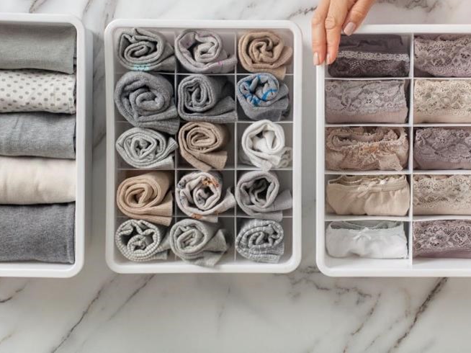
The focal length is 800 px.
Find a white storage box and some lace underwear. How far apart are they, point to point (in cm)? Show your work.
White storage box: at (232, 148), depth ≈ 104.5 cm
Lace underwear: at (369, 195), depth ≈ 99.9 cm
Offset in the image plane ≈ 18.4 cm
Depth offset = 104.5 - 99.9 = 4.6 cm
Distance = √(offset in the image plane² + depth offset²) = √(18.4² + 4.6²) = 19.0 cm
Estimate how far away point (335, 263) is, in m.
1.011
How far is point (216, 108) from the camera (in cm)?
98.3
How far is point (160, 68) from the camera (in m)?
0.974
